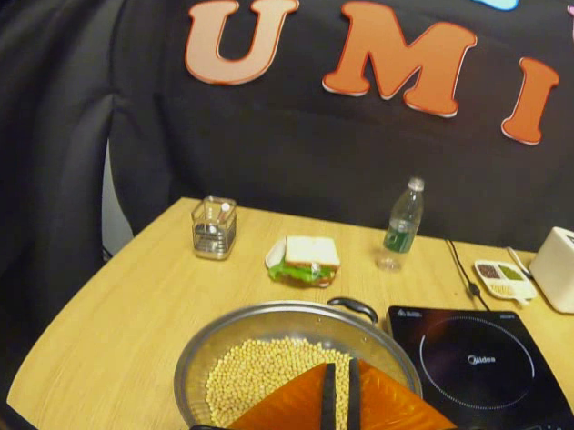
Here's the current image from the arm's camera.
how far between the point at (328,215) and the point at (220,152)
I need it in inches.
15.5 in
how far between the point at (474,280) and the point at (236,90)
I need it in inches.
32.6 in
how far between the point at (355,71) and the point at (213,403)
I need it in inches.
31.9 in
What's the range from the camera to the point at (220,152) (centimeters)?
83.7 cm
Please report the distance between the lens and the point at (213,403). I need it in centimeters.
24.5 cm
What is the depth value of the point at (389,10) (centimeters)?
52.6 cm
